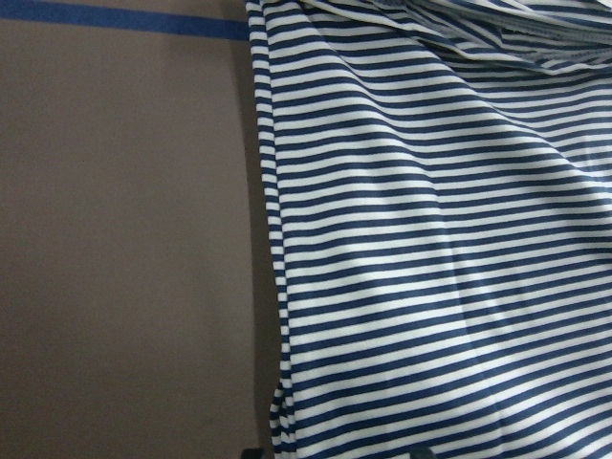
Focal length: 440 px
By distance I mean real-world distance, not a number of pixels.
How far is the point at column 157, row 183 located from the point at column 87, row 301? 5.4cm
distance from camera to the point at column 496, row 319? 20.7cm
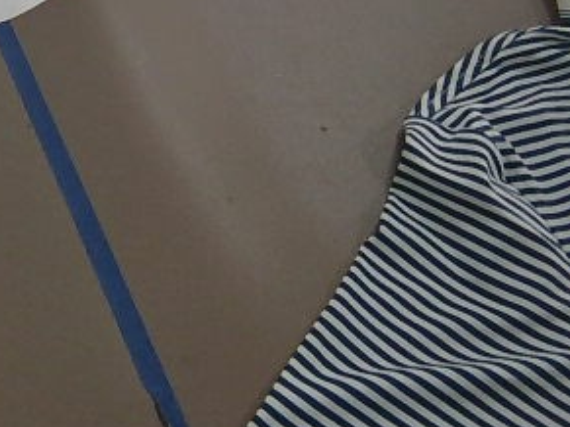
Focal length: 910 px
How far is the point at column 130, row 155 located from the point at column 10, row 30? 9.2cm
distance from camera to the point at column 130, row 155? 40.8cm
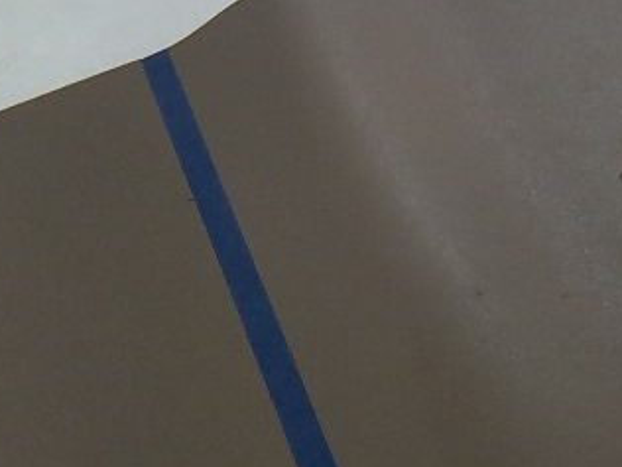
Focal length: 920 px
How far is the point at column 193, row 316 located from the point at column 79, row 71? 23.1cm
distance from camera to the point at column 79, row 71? 47.1cm
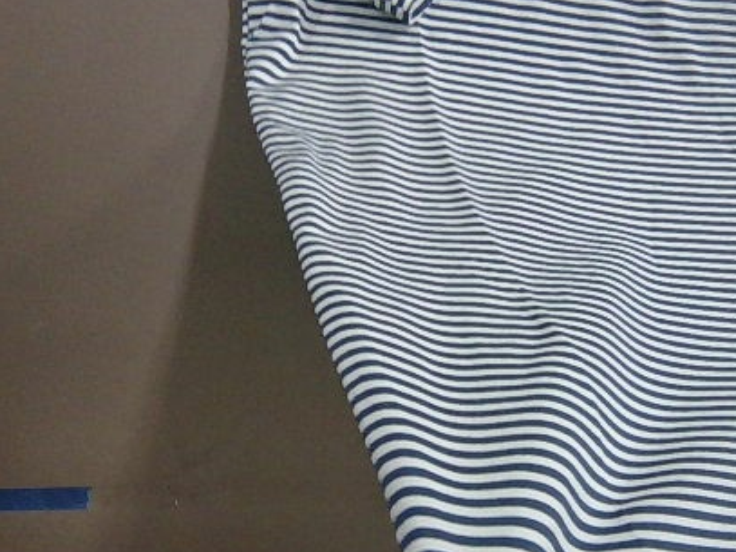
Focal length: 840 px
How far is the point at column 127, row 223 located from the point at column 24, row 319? 6.2cm
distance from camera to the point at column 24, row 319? 37.8cm
